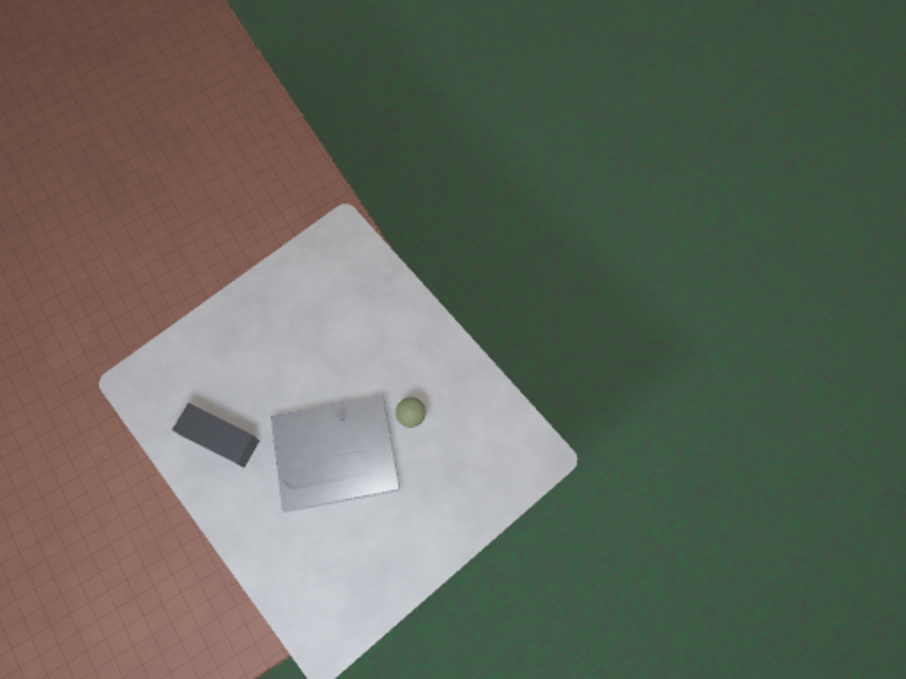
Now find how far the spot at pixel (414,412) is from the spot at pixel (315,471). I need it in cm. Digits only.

15

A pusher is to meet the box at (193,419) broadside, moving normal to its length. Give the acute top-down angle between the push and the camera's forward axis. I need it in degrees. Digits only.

26

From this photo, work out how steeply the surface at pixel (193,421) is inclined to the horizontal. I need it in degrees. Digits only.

0

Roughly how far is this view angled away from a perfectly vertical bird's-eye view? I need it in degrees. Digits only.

20

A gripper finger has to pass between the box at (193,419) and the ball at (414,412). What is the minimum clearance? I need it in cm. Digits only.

18

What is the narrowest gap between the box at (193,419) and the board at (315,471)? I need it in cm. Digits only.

2

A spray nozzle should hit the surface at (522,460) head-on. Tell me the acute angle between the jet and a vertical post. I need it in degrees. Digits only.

0

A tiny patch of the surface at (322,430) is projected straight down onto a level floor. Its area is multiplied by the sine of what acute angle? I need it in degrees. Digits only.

90

